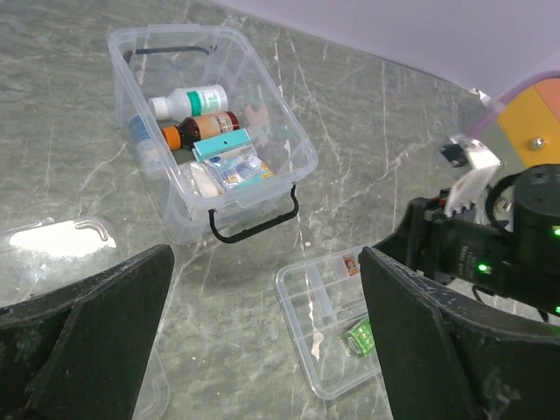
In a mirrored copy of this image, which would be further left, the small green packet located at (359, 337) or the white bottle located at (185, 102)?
The small green packet
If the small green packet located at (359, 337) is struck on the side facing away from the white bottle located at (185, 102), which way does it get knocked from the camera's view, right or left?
Left
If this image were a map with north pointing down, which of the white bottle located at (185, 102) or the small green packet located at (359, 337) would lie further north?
The small green packet
